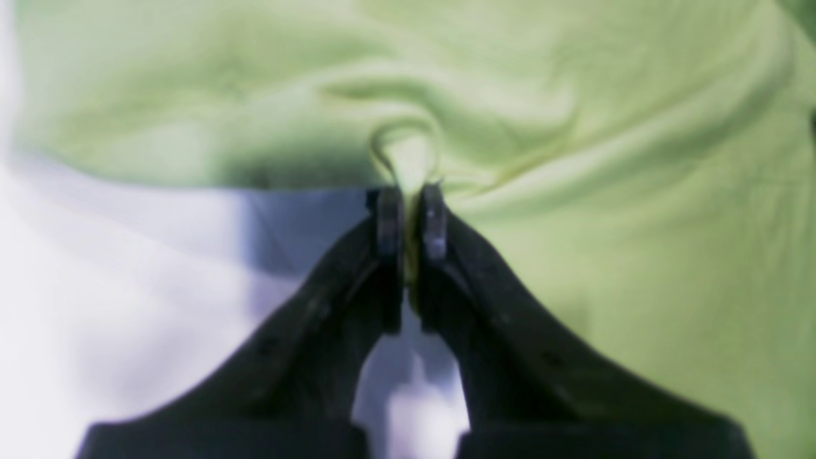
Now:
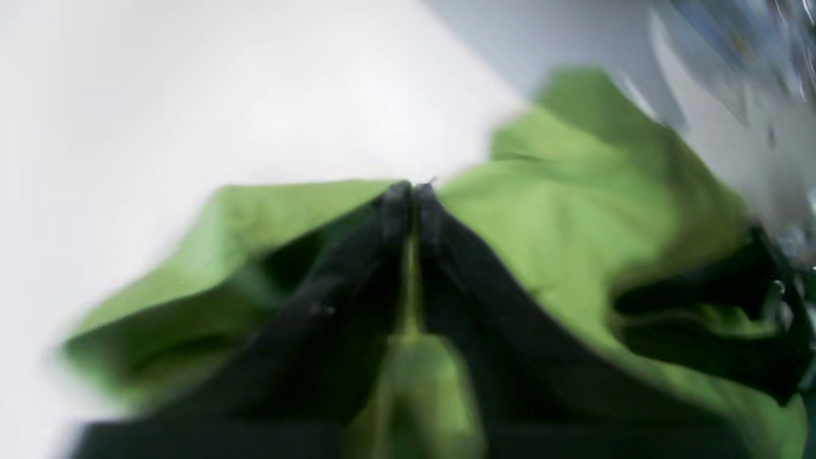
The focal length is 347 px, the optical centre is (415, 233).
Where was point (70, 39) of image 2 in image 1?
out of view
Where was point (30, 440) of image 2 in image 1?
out of view
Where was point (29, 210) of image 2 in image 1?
out of view
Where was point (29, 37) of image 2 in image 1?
out of view
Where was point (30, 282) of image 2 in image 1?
out of view
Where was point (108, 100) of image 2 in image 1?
out of view
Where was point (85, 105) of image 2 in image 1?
out of view
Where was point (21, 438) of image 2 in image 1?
out of view
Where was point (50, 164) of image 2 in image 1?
out of view
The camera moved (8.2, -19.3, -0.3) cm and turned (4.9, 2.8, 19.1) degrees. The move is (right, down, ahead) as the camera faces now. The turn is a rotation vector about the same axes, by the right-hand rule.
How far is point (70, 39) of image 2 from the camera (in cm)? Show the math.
Same point in image 1: out of view, so can't triangulate
Depth ≈ 20.3 cm
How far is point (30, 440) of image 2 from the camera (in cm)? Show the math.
Same point in image 1: out of view, so can't triangulate
Depth ≈ 15.3 cm
